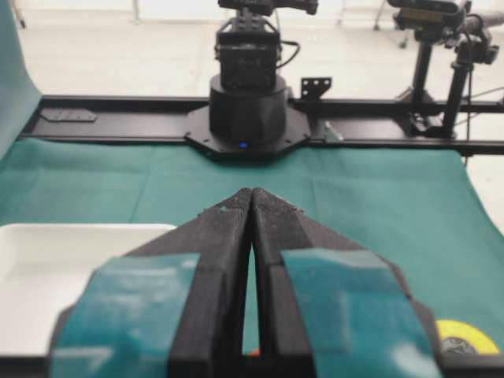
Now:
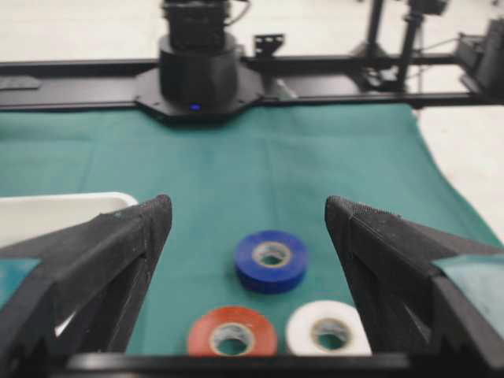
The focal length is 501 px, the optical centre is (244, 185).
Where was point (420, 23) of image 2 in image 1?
[469, 71]
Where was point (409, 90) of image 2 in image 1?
[456, 137]
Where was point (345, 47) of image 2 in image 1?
[391, 92]
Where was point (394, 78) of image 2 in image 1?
[441, 124]
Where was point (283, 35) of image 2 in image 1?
[330, 79]
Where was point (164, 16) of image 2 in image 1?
[215, 58]
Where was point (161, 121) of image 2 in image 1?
[210, 157]
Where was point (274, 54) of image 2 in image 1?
[322, 97]
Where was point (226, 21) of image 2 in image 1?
[277, 64]
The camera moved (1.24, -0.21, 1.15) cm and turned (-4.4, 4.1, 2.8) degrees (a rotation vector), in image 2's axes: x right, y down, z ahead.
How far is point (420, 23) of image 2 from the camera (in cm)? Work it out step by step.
Same point in image 1: (469, 71)
Lens distortion: small
With the camera's turn undone = (469, 71) rotated by (4.4, -4.1, -2.8) degrees = (425, 24)
Parallax in x = 425 − 420 = 5 px, too small to triangulate
Estimated depth ≈ 84.7 cm
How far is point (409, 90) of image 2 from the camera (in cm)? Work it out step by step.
Same point in image 1: (456, 137)
Lens distortion: small
With the camera's turn undone = (456, 137) rotated by (4.4, -4.1, -2.8) degrees = (414, 90)
Parallax in x = 414 − 409 = 5 px, too small to triangulate
Estimated depth ≈ 87.8 cm
